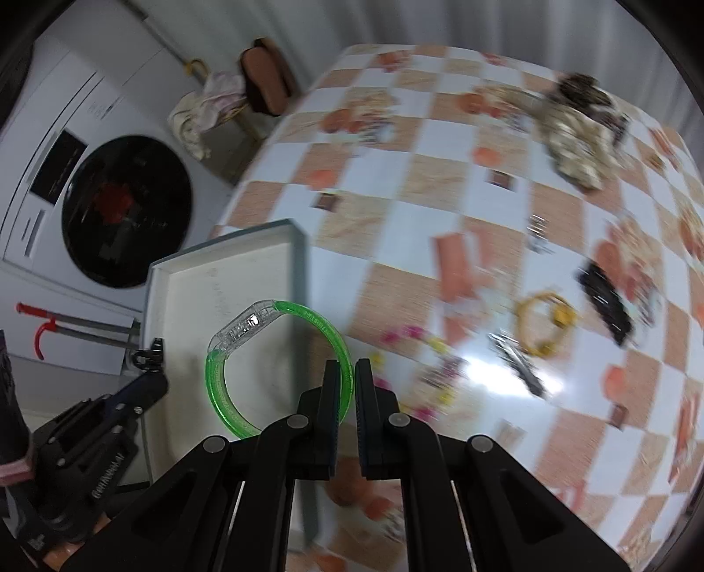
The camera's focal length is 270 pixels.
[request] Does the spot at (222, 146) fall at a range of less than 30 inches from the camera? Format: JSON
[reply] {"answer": false}
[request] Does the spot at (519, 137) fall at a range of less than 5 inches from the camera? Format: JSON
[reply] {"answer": false}
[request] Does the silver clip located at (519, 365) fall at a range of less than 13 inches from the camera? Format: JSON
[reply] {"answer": true}
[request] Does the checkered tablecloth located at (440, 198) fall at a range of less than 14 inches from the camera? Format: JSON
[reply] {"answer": true}
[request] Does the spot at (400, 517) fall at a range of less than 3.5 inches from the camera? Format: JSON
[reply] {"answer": false}
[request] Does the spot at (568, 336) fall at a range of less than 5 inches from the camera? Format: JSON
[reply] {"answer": false}
